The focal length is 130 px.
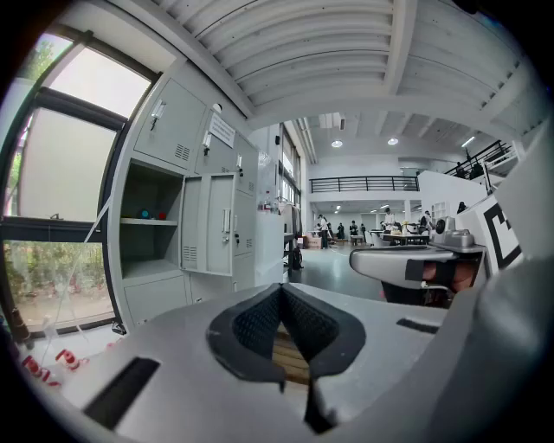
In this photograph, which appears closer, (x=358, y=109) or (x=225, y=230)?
(x=225, y=230)

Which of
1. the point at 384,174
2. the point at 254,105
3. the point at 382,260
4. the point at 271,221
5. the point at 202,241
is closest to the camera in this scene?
the point at 382,260

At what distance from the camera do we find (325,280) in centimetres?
205.7

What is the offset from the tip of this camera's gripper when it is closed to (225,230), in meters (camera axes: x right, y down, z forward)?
(-0.217, -0.012, 0.387)

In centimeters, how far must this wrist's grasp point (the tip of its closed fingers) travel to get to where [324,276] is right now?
249.1

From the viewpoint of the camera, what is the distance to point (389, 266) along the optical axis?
0.09 m

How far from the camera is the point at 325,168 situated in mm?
6140

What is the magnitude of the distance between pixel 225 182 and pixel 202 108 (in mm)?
501

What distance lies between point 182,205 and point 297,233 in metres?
2.55

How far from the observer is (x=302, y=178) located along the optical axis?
19.183 ft

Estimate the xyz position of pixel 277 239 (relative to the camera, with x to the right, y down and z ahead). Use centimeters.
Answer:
(-0.8, 20.1, 136.6)

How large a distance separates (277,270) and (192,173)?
1.14 metres

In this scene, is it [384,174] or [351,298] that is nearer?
[351,298]

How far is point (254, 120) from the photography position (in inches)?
63.40

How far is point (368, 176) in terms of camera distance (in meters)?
5.45

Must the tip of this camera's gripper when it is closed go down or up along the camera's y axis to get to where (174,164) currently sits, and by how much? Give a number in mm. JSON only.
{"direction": "up", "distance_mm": 293}

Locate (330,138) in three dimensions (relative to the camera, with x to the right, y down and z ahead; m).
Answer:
(2.418, -3.791, 5.280)

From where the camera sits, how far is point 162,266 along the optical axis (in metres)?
0.47

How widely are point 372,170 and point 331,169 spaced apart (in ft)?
6.89

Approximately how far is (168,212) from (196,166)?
29.3 cm

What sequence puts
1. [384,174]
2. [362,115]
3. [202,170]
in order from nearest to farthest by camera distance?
[202,170]
[362,115]
[384,174]

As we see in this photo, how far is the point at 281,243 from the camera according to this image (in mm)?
1486

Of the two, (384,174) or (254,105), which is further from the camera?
(384,174)

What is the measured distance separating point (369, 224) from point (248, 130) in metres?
6.62

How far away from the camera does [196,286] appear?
54.1 centimetres

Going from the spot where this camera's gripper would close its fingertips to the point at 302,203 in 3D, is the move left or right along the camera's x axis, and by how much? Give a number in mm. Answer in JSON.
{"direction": "right", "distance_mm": 1052}

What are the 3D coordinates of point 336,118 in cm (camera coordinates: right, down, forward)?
(225.1, -393.6, 408.2)
